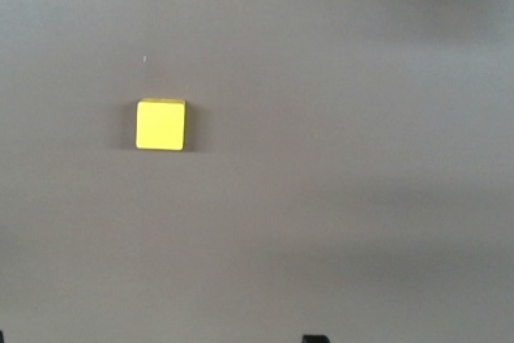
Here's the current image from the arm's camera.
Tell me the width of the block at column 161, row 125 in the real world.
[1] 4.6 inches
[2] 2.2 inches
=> 2
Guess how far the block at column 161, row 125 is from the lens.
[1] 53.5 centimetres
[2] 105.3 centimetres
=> 1
